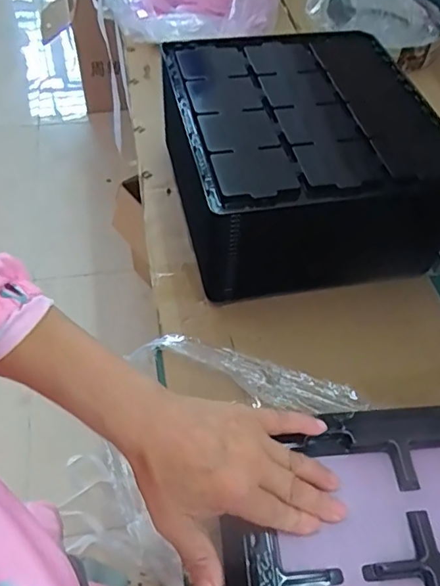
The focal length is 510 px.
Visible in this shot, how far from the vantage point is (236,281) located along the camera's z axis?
0.68m

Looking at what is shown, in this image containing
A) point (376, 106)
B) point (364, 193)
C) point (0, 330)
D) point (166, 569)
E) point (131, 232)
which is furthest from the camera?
point (131, 232)

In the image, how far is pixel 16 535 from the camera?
209mm

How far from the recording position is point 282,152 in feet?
2.12

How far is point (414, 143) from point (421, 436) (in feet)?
1.44

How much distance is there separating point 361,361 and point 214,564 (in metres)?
0.44

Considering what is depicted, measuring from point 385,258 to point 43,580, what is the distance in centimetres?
62.2

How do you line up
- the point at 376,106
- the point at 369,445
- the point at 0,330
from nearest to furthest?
1. the point at 0,330
2. the point at 369,445
3. the point at 376,106

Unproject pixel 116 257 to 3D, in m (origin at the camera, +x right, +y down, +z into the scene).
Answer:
(-0.332, -0.112, 1.652)

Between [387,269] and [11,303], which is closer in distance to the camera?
[11,303]

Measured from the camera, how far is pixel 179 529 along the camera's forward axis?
0.30 metres

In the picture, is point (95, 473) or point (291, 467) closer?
point (291, 467)

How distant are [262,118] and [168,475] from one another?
1.720ft

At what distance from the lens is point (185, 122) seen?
2.237ft

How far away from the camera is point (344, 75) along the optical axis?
0.78m

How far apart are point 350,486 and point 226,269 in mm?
356

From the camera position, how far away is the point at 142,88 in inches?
41.85

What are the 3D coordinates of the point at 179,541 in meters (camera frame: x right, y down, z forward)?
(-0.024, 0.148, 0.299)

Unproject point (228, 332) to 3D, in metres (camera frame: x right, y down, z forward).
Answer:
(0.012, 0.054, 0.696)

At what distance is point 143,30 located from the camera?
42.77 inches

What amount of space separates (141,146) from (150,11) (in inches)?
14.19

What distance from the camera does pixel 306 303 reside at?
0.71 m

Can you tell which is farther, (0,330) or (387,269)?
(387,269)
